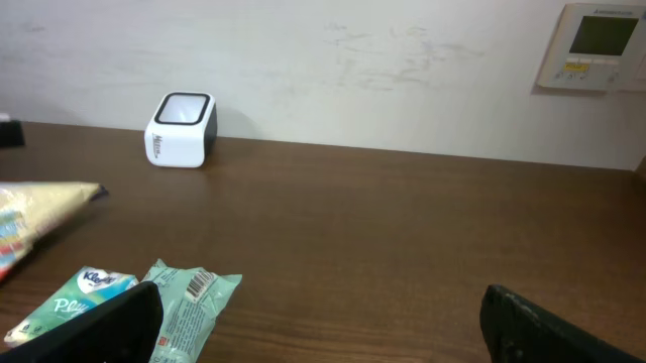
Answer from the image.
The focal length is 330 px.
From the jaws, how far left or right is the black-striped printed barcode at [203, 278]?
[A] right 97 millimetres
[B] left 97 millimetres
B

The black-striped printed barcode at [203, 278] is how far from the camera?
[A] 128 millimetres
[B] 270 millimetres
B

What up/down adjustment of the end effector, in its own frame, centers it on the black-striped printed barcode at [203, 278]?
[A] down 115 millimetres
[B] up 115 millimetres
A

